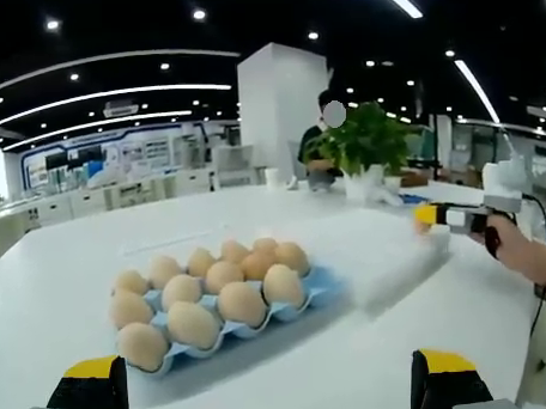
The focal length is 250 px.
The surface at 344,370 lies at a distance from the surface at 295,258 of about 14.7 centimeters.
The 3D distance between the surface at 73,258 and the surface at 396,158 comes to 97.1 centimeters.
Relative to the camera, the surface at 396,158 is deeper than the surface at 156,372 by 64.1 centimeters.
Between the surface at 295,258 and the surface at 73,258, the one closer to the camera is the surface at 295,258.
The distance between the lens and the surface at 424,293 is 27.1 centimeters.
